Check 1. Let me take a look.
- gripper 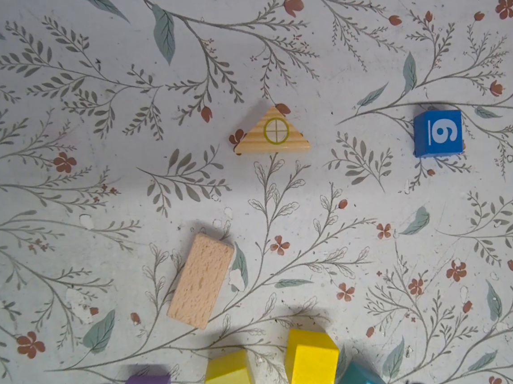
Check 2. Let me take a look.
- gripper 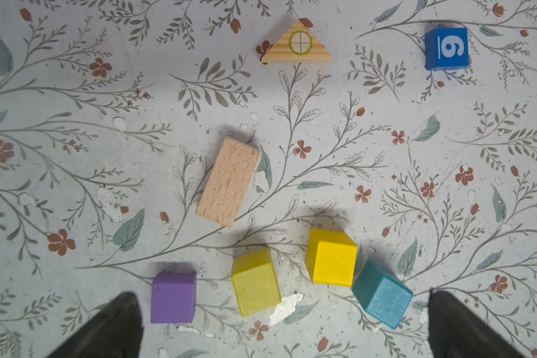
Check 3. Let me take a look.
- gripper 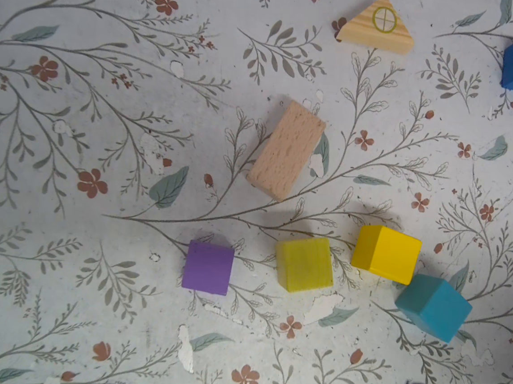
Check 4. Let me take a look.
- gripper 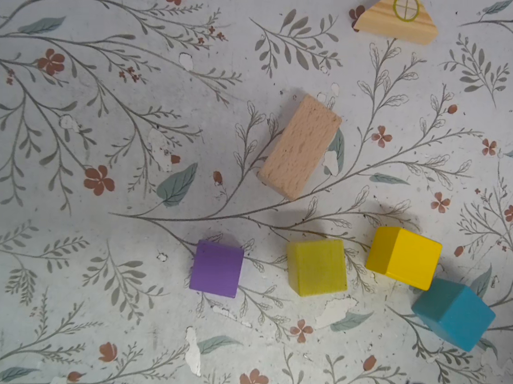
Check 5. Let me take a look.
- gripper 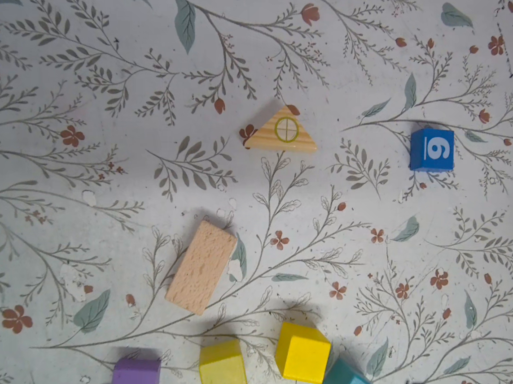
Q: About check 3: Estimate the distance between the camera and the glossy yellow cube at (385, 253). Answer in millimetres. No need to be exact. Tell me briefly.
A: It's roughly 199 millimetres from the lens.
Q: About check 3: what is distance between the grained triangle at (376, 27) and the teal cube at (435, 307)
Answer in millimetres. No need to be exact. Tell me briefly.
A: Best guess: 189 millimetres.
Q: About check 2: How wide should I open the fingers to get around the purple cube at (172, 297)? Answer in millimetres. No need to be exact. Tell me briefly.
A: It's about 31 millimetres across.
